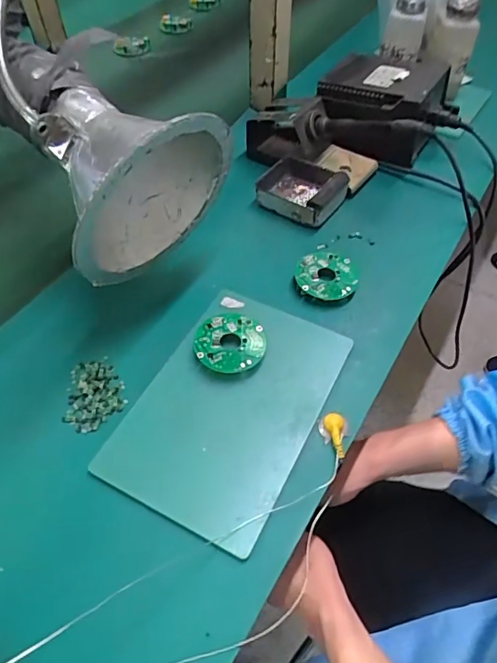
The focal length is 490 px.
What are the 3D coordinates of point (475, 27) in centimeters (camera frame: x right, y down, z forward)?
(29.8, -39.8, 64.1)

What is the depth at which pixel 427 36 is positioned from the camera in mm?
675

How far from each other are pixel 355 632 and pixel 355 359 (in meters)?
0.222

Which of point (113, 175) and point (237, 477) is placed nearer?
point (113, 175)

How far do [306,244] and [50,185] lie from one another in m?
0.301

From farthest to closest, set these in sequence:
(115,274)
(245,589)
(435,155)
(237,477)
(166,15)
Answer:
1. (166,15)
2. (435,155)
3. (115,274)
4. (237,477)
5. (245,589)

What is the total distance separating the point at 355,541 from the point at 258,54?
0.600 meters

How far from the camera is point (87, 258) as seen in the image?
0.400 m

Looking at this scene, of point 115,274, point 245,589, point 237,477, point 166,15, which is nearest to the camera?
point 245,589

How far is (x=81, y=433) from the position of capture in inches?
16.33

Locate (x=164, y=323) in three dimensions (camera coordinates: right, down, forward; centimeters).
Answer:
(-8.3, -0.8, 48.4)

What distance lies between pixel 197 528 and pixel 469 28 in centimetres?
68.8

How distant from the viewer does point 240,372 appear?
434 millimetres

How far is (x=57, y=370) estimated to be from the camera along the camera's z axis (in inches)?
17.86

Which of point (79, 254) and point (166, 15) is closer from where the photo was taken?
point (79, 254)

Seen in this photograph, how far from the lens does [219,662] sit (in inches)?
12.36

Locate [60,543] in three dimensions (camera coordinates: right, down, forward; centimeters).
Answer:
(-13.9, 15.7, 36.2)

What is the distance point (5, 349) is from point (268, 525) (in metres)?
0.293

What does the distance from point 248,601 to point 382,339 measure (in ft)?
0.838

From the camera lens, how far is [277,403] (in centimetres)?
42.5

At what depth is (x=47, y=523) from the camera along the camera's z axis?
369 millimetres

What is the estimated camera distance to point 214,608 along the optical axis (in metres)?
0.335

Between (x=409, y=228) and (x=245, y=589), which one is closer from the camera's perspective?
(x=245, y=589)
